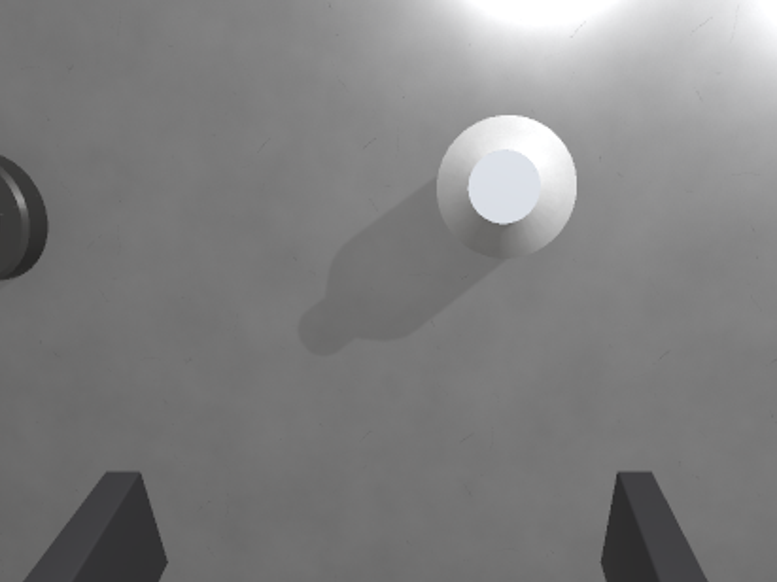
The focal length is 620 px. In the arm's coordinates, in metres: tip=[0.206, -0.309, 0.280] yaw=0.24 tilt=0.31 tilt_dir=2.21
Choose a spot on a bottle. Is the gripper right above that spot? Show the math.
Bottle: at (507, 186)
Where the gripper would land: (478, 286)
Gap right in the picture ≈ 0.018 m
Gap up in the picture ≈ 0.061 m
Picture right, in the arm's axes = (cos(yaw), sin(yaw)) = (cos(0.24), sin(0.24)) = (0.971, 0.238)
Picture up, in the arm's axes = (-sin(yaw), cos(yaw)) = (-0.238, 0.971)
Move = gap right * picture right + gap up * picture up = 0.018 * (0.971, 0.238) + 0.061 * (-0.238, 0.971) = (0.003, 0.064) m
New position = tip + move = (0.206, -0.309) + (0.003, 0.064) = (0.209, -0.245) m
Length of the move = sqrt(0.003^2 + 0.064^2) = 0.064 m
Lined up (within 0.02 m)? 0.064 >= 0.02, so no
